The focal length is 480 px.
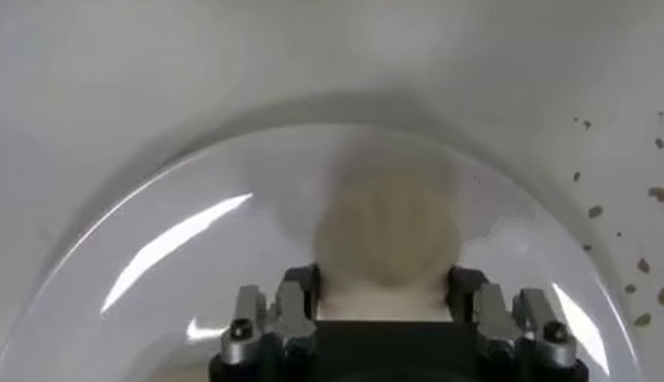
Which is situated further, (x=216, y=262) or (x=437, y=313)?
(x=216, y=262)

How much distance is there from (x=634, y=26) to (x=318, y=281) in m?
0.231

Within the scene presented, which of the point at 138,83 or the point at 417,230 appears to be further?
the point at 138,83

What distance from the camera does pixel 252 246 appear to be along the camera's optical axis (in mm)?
249

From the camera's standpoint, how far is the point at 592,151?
0.258 m

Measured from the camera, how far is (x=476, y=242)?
24.6 cm

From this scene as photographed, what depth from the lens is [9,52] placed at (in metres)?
0.265

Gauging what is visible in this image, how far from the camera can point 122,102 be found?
0.262 metres

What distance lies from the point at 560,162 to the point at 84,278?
0.836ft

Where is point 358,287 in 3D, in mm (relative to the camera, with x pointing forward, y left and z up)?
(224, -13, -45)

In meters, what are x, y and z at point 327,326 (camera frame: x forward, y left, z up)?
(0.169, 0.001, -0.047)

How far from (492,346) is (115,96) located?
227mm

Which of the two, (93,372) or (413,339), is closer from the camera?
(413,339)

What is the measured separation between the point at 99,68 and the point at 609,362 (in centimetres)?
31.5

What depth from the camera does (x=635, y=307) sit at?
0.840ft

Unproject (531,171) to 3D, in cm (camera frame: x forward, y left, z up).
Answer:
(25.8, -11.2, 1.1)

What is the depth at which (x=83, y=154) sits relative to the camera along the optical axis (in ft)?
0.855

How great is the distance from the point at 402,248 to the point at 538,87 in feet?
0.408

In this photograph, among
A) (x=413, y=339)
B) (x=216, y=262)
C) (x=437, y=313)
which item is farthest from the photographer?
(x=216, y=262)

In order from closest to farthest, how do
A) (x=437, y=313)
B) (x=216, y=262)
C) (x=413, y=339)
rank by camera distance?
(x=413, y=339)
(x=437, y=313)
(x=216, y=262)

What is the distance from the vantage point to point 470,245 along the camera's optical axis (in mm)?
247

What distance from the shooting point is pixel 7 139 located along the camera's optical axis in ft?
0.858

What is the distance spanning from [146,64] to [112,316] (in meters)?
0.133
